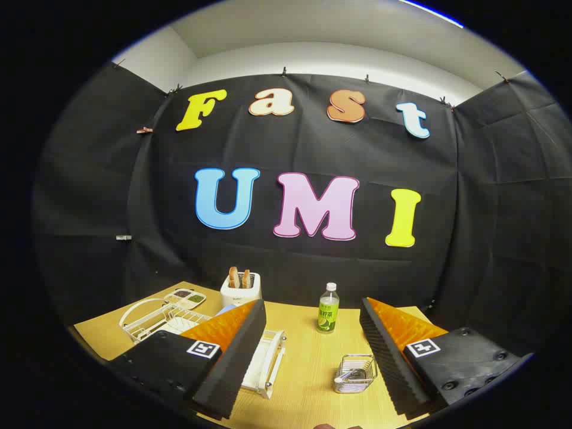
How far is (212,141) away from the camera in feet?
2.889

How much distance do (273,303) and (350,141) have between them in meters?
0.904

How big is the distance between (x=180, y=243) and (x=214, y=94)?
997mm

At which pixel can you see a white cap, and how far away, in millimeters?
(332, 287), 517 millimeters

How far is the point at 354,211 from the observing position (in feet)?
2.605

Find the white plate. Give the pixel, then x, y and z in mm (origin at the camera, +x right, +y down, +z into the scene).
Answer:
(259, 359), at (-92, 430, 371)

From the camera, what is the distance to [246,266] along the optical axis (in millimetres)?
827

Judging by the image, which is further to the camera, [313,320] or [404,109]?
[404,109]

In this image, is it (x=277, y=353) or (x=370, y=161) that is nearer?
(x=277, y=353)

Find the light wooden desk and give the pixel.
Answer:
(305,381)

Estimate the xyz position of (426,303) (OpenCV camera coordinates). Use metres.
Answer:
(0.745, 0.559, 0.746)

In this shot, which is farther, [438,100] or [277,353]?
[438,100]

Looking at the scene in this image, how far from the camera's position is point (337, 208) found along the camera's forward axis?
798 mm

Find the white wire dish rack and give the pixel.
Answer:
(154, 319)

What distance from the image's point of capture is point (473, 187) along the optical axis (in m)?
0.643

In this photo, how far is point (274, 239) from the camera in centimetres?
81.7

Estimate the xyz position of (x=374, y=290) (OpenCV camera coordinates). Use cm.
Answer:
(39.7, 40.4, 76.8)

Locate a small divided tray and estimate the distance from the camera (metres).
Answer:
[185, 297], 0.660 metres

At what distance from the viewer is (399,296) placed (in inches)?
29.86

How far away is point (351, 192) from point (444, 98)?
109.8 cm

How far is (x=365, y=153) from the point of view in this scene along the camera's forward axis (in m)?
0.806

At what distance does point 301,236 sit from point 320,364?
1.860 ft

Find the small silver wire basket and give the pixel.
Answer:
(355, 373)
